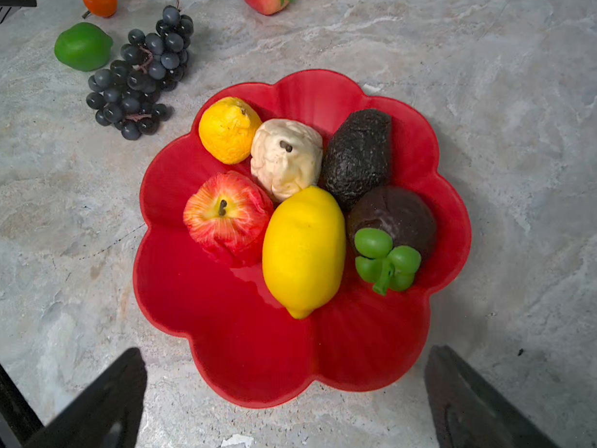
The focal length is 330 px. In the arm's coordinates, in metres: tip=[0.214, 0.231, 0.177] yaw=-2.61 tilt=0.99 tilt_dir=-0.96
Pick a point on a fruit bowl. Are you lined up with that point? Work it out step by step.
Fruit bowl: at (260, 353)
Where the gripper would land if lowered vertically: (305, 374)
Gap right in the picture ≈ -0.032 m
Gap up in the picture ≈ 0.012 m
Picture right, in the arm's axes = (cos(yaw), sin(yaw)) = (cos(-2.61), sin(-2.61)) = (-0.862, -0.507)
Picture up, in the arm's axes = (-sin(yaw), cos(yaw)) = (0.507, -0.862)
Move = gap right · picture right + gap up · picture up = -0.032 · (-0.862, -0.507) + 0.012 · (0.507, -0.862) = (0.034, 0.006) m
New position = tip + move = (0.214, 0.231) + (0.034, 0.006) = (0.248, 0.237) m
Distance to move = √(0.034² + 0.006²) = 0.035 m
Lined up (within 0.02 m)? 0.035 ≥ 0.02, so no
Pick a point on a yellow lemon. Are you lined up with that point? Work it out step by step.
Yellow lemon: at (305, 234)
Where the gripper would land if lowered vertically: (305, 374)
Gap right in the picture ≈ 0.004 m
Gap up in the picture ≈ 0.080 m
Picture right, in the arm's axes = (cos(yaw), sin(yaw)) = (cos(-2.61), sin(-2.61)) = (-0.862, -0.507)
Picture up, in the arm's axes = (-sin(yaw), cos(yaw)) = (0.507, -0.862)
Move = gap right · picture right + gap up · picture up = 0.004 · (-0.862, -0.507) + 0.080 · (0.507, -0.862) = (0.037, -0.071) m
New position = tip + move = (0.214, 0.231) + (0.037, -0.071) = (0.251, 0.160) m
Distance to move = √(0.037² + (-0.071)²) = 0.080 m
Lined up (within 0.02 m)? 0.080 ≥ 0.02, so no
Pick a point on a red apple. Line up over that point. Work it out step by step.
Red apple: at (228, 212)
Where the gripper would land if lowered vertically: (305, 374)
Gap right in the picture ≈ -0.054 m
Gap up in the picture ≈ 0.098 m
Picture right, in the arm's axes = (cos(yaw), sin(yaw)) = (cos(-2.61), sin(-2.61)) = (-0.862, -0.507)
Picture up, in the arm's axes = (-sin(yaw), cos(yaw)) = (0.507, -0.862)
Move = gap right · picture right + gap up · picture up = -0.054 · (-0.862, -0.507) + 0.098 · (0.507, -0.862) = (0.096, -0.057) m
New position = tip + move = (0.214, 0.231) + (0.096, -0.057) = (0.310, 0.174) m
Distance to move = √(0.096² + (-0.057)²) = 0.112 m
Lined up before the move (within 0.02 m)? 0.112 ≥ 0.02, so no
